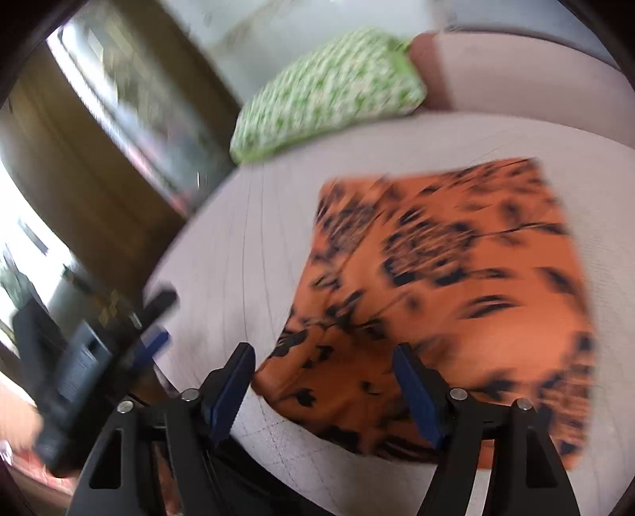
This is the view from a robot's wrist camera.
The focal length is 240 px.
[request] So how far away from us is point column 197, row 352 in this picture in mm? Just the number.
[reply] 289
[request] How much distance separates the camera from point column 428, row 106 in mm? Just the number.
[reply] 464
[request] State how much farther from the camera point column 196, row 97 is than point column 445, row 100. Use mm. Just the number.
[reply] 377
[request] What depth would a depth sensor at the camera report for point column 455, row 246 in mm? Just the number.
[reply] 165
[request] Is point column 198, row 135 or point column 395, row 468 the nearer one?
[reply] point column 395, row 468
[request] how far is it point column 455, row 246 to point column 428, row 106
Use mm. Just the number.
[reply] 538
